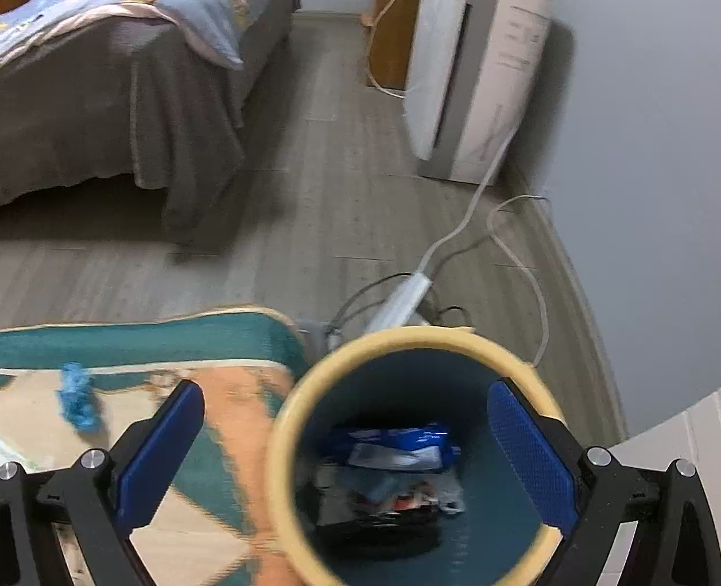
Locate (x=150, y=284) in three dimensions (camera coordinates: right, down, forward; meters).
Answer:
(-0.421, -0.017, 0.621)

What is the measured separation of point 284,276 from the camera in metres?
0.671

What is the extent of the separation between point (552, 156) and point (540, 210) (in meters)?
0.140

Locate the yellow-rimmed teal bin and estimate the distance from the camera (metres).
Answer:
(293, 423), 0.250 metres

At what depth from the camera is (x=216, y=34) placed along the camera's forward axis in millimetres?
493

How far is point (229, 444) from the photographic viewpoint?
0.855 feet

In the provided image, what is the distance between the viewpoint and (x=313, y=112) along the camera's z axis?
1.101 m

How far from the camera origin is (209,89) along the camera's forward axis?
1.918 ft

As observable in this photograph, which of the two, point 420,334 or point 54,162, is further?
point 54,162

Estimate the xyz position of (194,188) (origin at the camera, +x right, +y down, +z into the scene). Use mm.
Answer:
(-348, -221, 665)

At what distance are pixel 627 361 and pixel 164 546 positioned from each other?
0.700m

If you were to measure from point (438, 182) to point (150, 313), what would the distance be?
0.776m

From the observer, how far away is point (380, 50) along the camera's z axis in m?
1.166

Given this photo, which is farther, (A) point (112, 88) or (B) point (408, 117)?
(B) point (408, 117)

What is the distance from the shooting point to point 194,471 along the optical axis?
0.793ft

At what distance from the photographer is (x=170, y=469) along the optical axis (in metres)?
0.079

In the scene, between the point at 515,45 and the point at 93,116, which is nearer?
the point at 93,116

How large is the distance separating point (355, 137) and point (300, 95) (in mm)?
390
